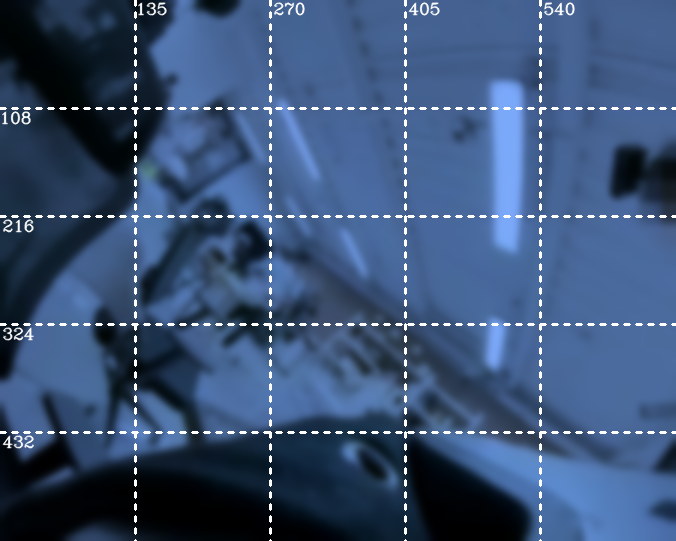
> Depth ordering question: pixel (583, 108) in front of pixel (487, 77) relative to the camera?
yes
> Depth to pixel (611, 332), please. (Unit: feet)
5.5 feet
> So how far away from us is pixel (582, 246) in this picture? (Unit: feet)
5.2 feet
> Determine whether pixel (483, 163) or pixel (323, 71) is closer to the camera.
pixel (483, 163)
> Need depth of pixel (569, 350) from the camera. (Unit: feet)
7.6 feet
